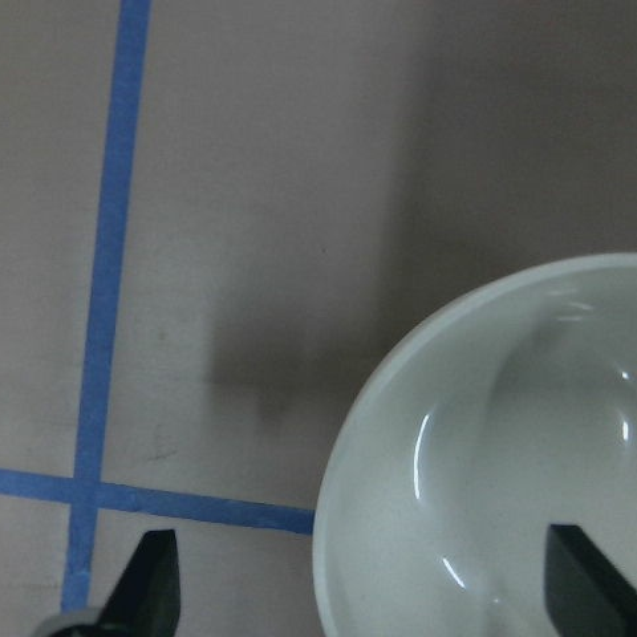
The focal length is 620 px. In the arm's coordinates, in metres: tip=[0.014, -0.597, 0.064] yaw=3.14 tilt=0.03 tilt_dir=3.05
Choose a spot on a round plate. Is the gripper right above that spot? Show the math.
Round plate: pixel (564, 394)
Going straight down, the gripper lands at: (339, 457)
Offset right in the image ≈ 0.081 m
Offset up in the image ≈ 0.022 m
Image right, in the arm's axes = (cos(yaw), sin(yaw)) = (cos(3.14), sin(3.14)) = (-1.000, 0.002)
Image up, in the arm's axes = (-sin(yaw), cos(yaw)) = (-0.002, -1.000)
Move = offset right * image right + offset up * image up = 0.081 * (-1.000, 0.002) + 0.022 * (-0.002, -1.000) = (-0.081, -0.022) m
Goal = tip + move = (0.014, -0.597) + (-0.081, -0.022) = (-0.067, -0.619) m
Length of the move = sqrt((-0.081)^2 + (-0.022)^2) = 0.084 m
Lined up (within 0.02 m)? 0.084 >= 0.02, so no
